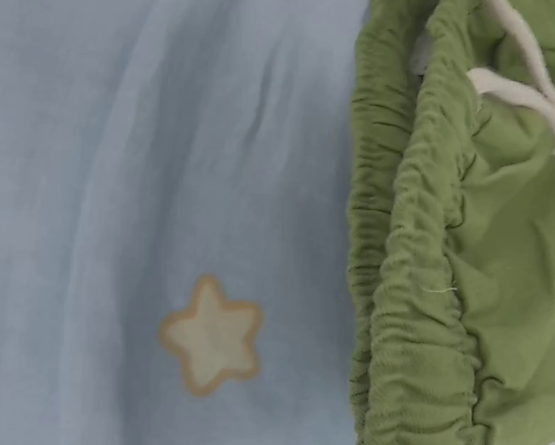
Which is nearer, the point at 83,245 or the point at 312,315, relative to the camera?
the point at 83,245

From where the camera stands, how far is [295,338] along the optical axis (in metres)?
0.132

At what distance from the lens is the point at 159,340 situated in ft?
0.366

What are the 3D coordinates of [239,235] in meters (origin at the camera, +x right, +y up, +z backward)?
(-0.012, -0.004, -0.125)

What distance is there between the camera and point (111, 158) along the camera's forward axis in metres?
0.108

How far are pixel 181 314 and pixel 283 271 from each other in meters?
0.038

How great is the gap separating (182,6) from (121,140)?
47 millimetres

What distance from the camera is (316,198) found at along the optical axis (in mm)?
138

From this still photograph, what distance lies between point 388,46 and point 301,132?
1.98 inches

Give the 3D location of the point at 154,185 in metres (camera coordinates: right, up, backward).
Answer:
(-0.036, 0.012, -0.114)

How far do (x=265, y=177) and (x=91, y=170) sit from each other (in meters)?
0.054

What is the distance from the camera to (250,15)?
0.128 m

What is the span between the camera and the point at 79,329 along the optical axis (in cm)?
10.1

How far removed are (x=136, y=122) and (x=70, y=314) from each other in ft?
0.185

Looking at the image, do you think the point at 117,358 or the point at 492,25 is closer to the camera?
the point at 117,358

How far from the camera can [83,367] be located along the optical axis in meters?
0.101

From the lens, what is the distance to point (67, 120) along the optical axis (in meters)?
0.103

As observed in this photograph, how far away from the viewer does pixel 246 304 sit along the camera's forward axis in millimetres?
125

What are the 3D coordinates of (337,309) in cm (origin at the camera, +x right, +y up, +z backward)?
(2.2, -3.3, -14.0)

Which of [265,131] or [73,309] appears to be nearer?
[73,309]

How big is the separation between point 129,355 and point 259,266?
0.050m
